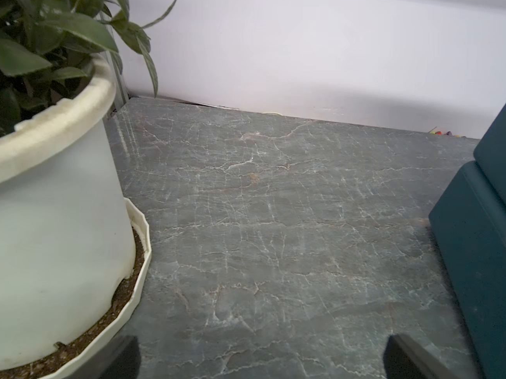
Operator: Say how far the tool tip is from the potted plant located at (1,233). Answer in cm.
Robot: 11.5 centimeters
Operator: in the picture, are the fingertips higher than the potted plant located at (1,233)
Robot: no
